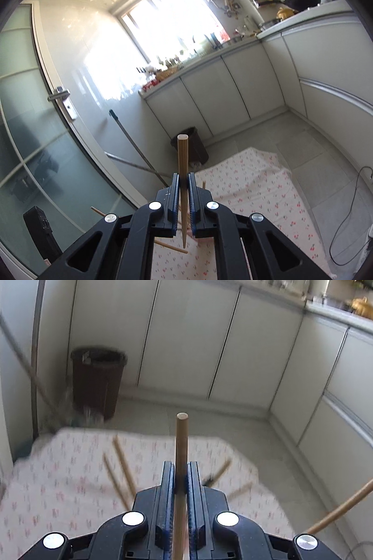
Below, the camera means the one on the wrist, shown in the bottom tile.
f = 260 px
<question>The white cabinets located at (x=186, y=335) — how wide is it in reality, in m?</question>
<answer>about 0.389 metres</answer>
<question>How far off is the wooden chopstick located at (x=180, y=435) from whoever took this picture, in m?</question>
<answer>about 0.129 metres</answer>
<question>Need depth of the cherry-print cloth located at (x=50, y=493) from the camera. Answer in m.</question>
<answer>about 0.434 metres</answer>
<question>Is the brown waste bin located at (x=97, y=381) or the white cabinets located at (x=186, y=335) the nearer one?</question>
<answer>the brown waste bin</answer>
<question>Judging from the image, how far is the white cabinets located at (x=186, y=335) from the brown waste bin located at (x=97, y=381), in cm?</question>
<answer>about 50.9 centimetres</answer>
